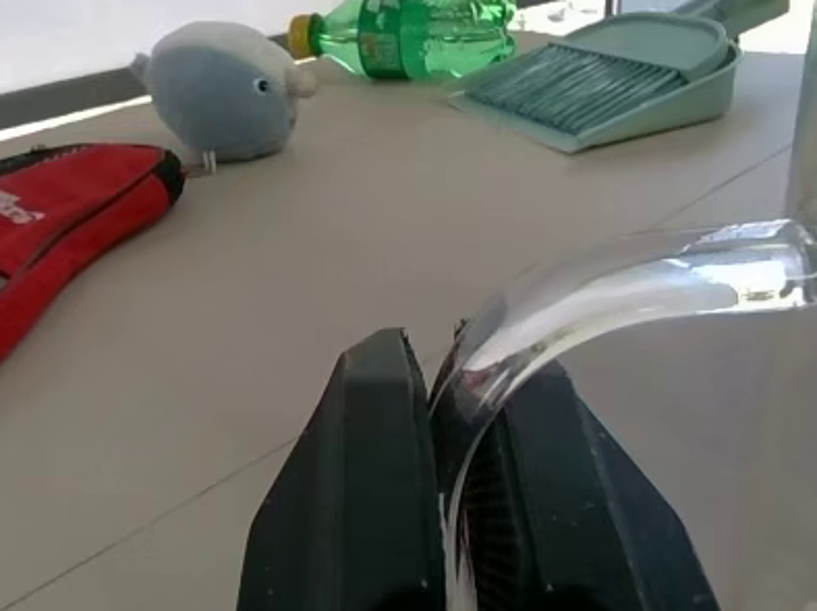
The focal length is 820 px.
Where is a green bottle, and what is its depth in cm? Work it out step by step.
Position in the image: (392, 34)
Edges: (288, 39), (506, 29)
Apparent span = sqrt((506 - 288)^2 + (39 - 29)^2) = 218 px
True span ≈ 15.5 cm
Distance = focal length * true span / apparent span = 820 * 15.5 / 218 = 58.3 cm
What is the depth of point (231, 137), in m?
0.418
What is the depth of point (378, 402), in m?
0.075
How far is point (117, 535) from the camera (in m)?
0.185
